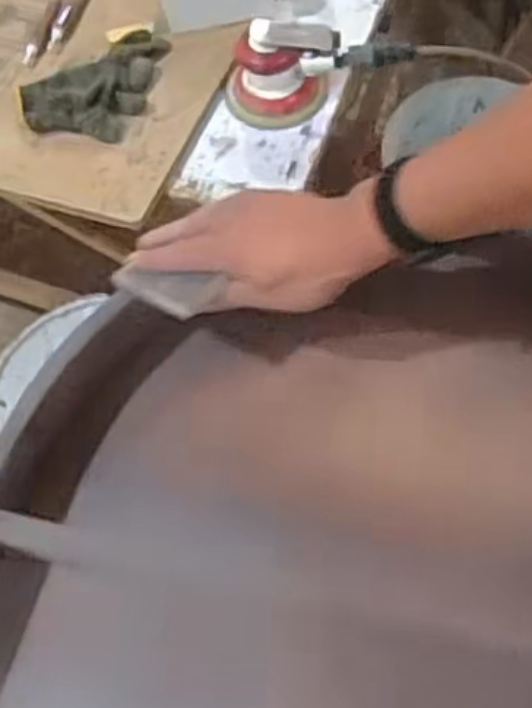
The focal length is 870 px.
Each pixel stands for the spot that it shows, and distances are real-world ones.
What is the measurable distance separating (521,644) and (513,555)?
0.06m

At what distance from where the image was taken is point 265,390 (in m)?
0.69

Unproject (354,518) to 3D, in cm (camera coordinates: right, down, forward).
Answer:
(6.8, 11.9, 66.1)

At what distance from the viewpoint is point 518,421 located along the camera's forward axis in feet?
2.15

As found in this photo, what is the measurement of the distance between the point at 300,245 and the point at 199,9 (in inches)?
22.12

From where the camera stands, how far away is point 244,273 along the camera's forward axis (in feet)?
2.05

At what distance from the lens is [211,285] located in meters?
0.65

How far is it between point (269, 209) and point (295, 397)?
153mm

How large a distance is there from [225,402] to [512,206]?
27.2 cm

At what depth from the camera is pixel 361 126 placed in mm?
1740

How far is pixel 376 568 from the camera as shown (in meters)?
0.65

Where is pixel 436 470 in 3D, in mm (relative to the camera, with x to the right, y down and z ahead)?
(130, 85, 661)

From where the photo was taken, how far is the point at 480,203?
537 mm

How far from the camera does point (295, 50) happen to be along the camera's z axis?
921mm

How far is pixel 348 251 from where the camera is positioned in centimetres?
59.8

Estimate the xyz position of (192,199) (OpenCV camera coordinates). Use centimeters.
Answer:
(-7.9, -17.5, 95.7)
